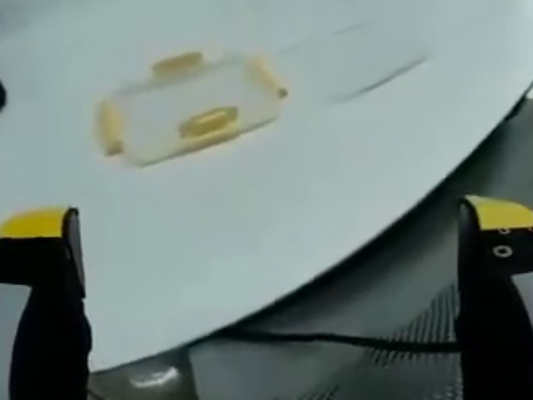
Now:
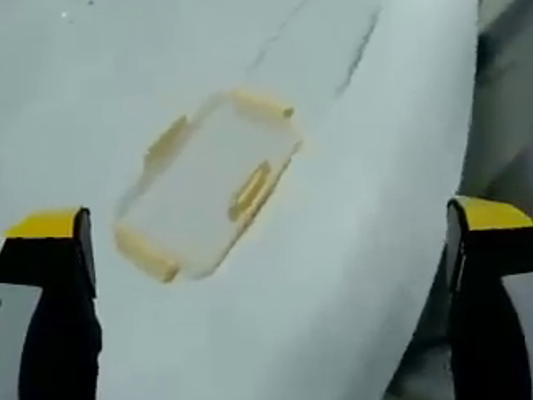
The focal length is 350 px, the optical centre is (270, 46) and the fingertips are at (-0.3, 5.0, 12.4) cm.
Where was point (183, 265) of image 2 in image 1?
[125, 150]
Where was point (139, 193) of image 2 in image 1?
[138, 91]
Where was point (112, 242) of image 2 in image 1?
[94, 112]
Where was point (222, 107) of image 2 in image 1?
[238, 66]
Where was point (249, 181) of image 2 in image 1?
[210, 113]
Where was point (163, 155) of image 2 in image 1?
[170, 76]
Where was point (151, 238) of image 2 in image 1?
[123, 124]
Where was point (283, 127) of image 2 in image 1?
[273, 101]
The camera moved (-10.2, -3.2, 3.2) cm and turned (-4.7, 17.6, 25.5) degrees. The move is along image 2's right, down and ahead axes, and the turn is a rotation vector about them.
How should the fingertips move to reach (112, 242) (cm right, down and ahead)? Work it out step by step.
Match in image 1: (94, 112)
Lens distortion: too large to triangulate
Depth: about 25.3 cm
Right of the camera: about -14.1 cm
Down from the camera: about 17.5 cm
Offset = (right, down, depth) - fingertips = (-14.1, 17.5, 25.3) - (-0.3, 5.0, 12.4) = (-13.8, 12.5, 12.9) cm
Would closing now pinch that exact spot? no
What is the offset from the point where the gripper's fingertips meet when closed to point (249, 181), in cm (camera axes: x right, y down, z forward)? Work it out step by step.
Match in image 1: (210, 113)
Lens distortion: small
Without the rotation = (210, 113) rotated by (4.7, -17.6, -25.5) degrees = (128, 135)
Shift in x = 128 - 249 = -121 px
Pixels from centre = 128 - 270 = -142 px
Depth = (focal length * move right - pixels from centre * move ahead) / shift = (350 * (-10.2) - (-142) * 3.2) / (-121) = (-3570 - (-454.4)) / (-121) = -3115.6 / (-121) = 25.7 cm
Right of the camera: about -1.6 cm
Down from the camera: about 10.5 cm
Offset = (right, down, depth) - fingertips = (-1.6, 10.5, 25.7) - (-0.3, 5.0, 12.4) = (-1.3, 5.5, 13.3) cm
Would closing now pinch that exact spot? no
